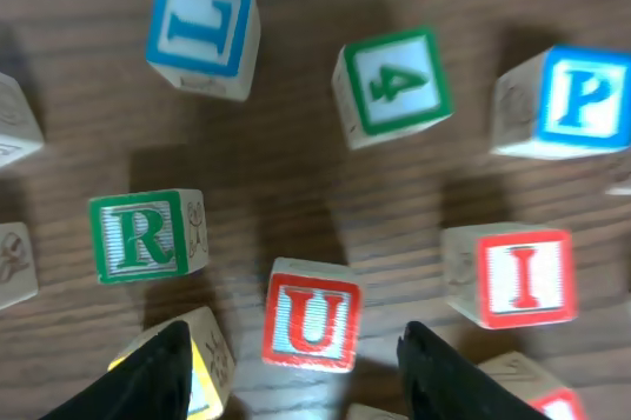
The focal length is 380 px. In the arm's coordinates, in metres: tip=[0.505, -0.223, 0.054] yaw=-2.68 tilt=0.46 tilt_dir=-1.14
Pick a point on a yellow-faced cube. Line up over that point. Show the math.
Yellow-faced cube: at (207, 361)
Where the gripper would land: (287, 313)
Gap right in the image ≈ -0.027 m
Gap up in the image ≈ -0.018 m
Image right, in the arm's axes = (cos(yaw), sin(yaw)) = (cos(-2.68), sin(-2.68)) = (-0.895, -0.445)
Image up, in the arm's axes = (-sin(yaw), cos(yaw)) = (0.445, -0.895)
Move = gap right × image right + gap up × image up = -0.027 × (-0.895, -0.445) + (-0.018) × (0.445, -0.895) = (0.016, 0.028) m
Target = tip + move = (0.505, -0.223) + (0.016, 0.028) = (0.521, -0.195) m
Length of the move = √(0.016² + 0.028²) = 0.032 m
Lined up before moving (within 0.02 m)? 0.032 ≥ 0.02, so no
